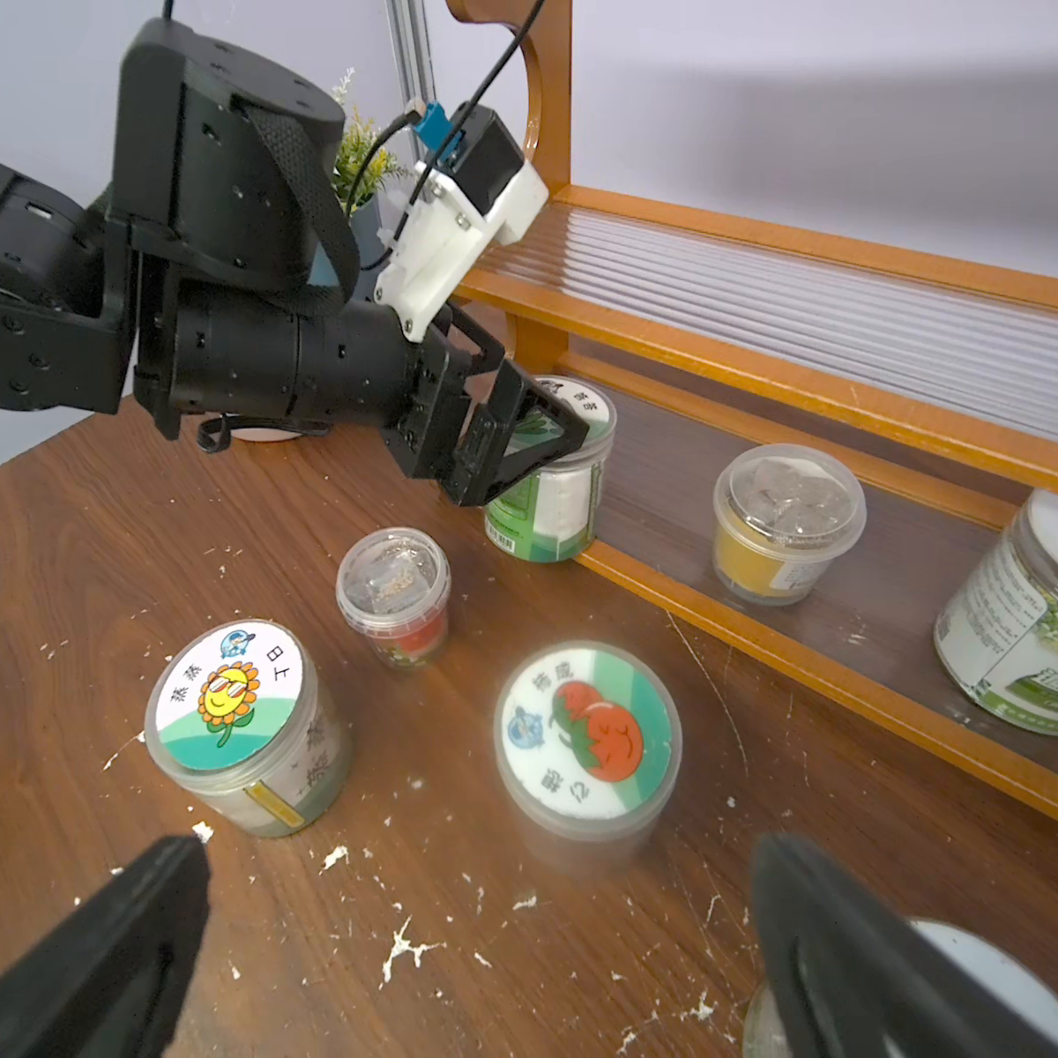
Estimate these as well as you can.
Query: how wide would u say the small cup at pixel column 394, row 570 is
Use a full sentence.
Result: From the image, the width of the small cup at pixel column 394, row 570 is estimated at 3.3 inches.
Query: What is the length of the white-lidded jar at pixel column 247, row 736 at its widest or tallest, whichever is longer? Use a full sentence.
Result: The object referred to as the white-lidded jar at pixel column 247, row 736 is roughly 4.6 inches long.
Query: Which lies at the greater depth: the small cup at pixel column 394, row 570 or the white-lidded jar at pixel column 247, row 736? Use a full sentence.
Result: Out of the small cup at pixel column 394, row 570 and the white-lidded jar at pixel column 247, row 736, the one further from the camera is the small cup.
